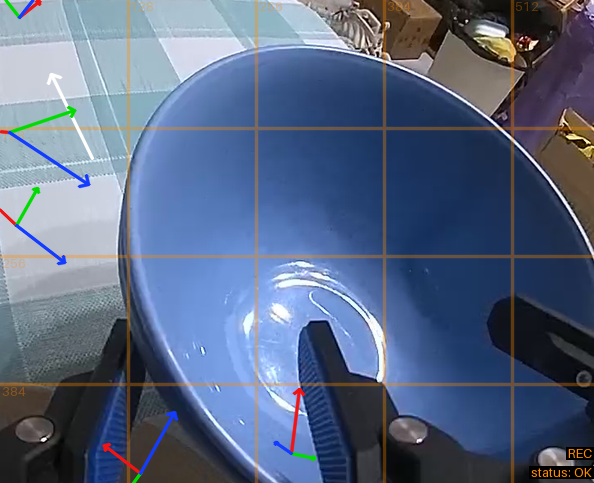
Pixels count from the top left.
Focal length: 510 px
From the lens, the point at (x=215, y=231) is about 16.4 cm away.
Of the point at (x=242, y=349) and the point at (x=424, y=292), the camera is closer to the point at (x=242, y=349).
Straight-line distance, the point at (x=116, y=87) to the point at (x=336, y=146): 26.4 cm.
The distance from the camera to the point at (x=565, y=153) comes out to 117.4 cm.
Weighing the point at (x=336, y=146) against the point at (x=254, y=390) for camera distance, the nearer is the point at (x=254, y=390).
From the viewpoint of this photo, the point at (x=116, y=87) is 38.2 cm away.
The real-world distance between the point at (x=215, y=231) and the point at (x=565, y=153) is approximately 126.8 cm.
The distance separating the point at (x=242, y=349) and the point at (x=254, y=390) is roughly 1.5 cm.
